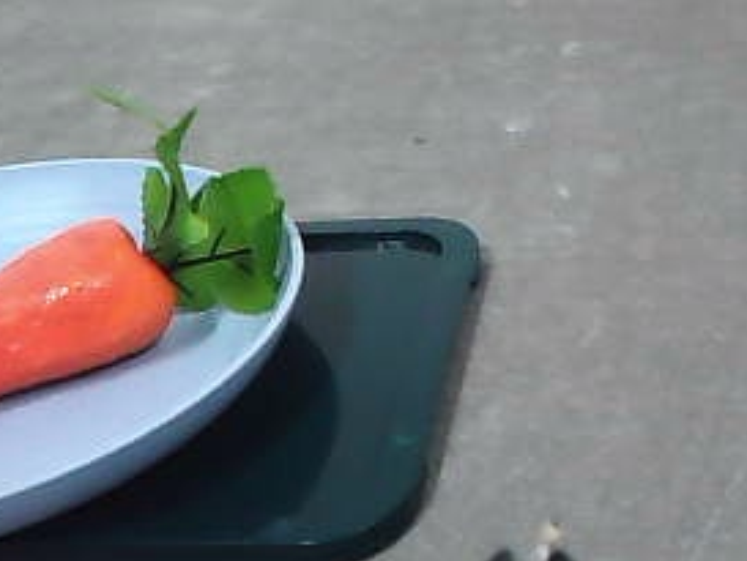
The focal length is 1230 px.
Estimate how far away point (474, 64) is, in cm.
56.8
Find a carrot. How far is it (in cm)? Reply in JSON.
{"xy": [83, 299], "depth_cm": 34.7}
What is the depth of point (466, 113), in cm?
52.5
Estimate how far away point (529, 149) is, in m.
0.491
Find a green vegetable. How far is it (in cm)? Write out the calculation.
Pixel: (217, 236)
Edge pixels: (143, 211), (265, 171)
Span in the image = √((265 - 143)² + (211 - 171)²) = 128 px
True span ≈ 3.9 cm
Depth = focal length × true span / span in the image = 1230 × 3.9 / 128 = 37.5 cm
